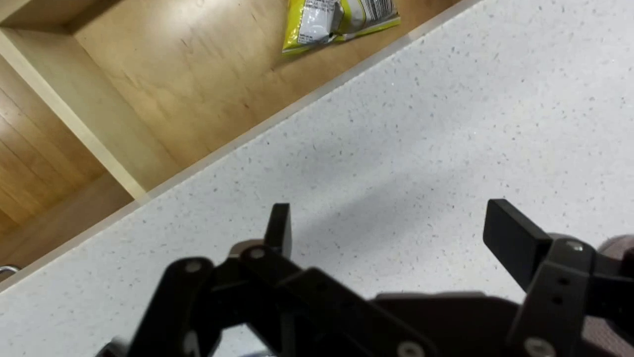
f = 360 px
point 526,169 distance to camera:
11.1 inches
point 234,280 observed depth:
4.4 inches
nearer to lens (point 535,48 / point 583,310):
point 583,310
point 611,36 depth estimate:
9.8 inches
